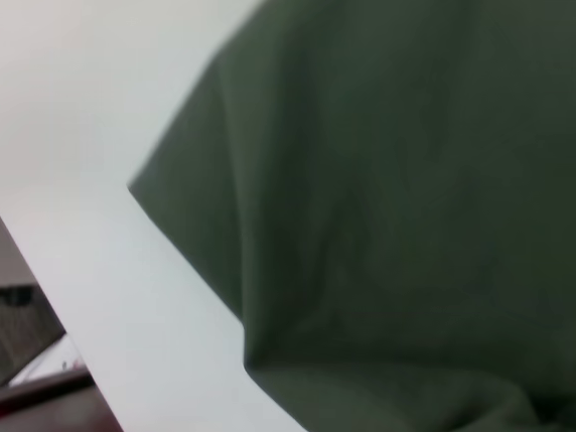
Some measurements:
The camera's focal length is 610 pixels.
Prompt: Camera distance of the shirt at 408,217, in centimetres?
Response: roughly 24 cm

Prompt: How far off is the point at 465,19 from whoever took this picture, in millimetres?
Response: roughly 237 mm

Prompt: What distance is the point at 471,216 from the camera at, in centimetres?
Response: roughly 24 cm

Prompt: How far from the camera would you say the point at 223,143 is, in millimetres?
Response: roughly 272 mm

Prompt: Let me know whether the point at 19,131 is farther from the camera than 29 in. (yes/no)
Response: no

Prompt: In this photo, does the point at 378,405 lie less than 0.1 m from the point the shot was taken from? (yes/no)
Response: no

